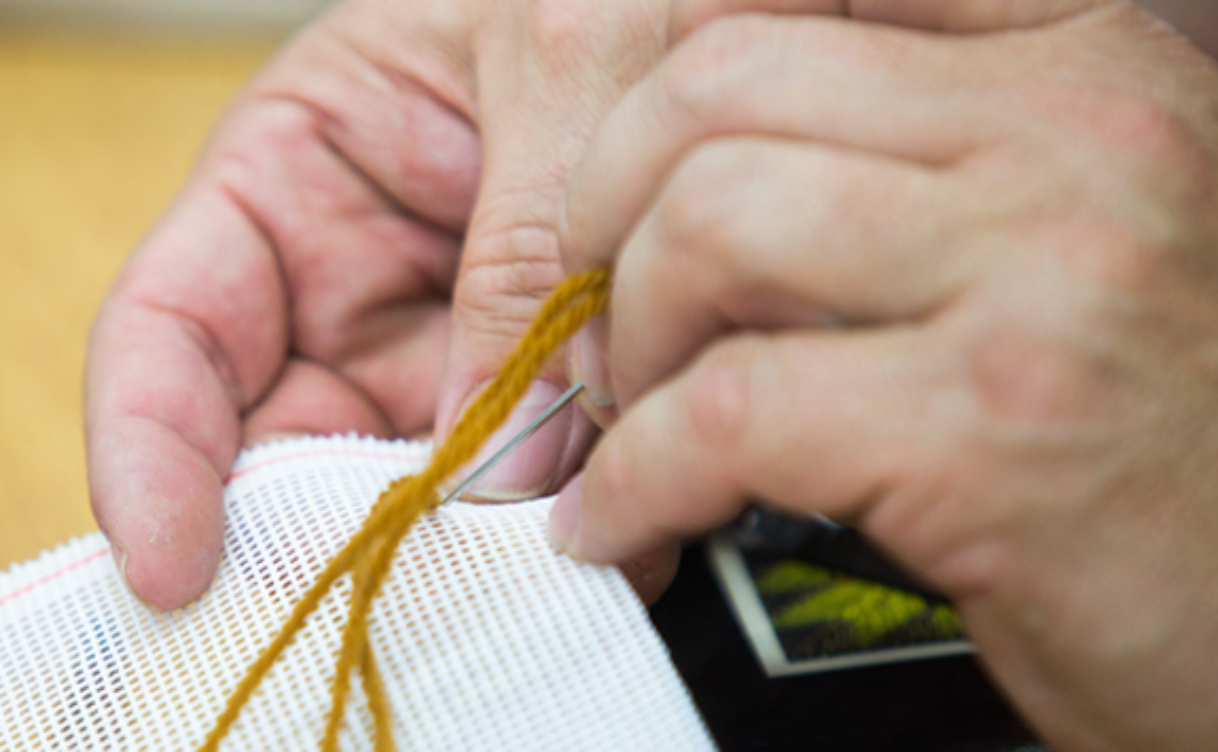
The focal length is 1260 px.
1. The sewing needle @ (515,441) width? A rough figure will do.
1 millimeter.
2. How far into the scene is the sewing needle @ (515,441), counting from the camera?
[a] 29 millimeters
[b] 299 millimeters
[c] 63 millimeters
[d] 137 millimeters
[d]
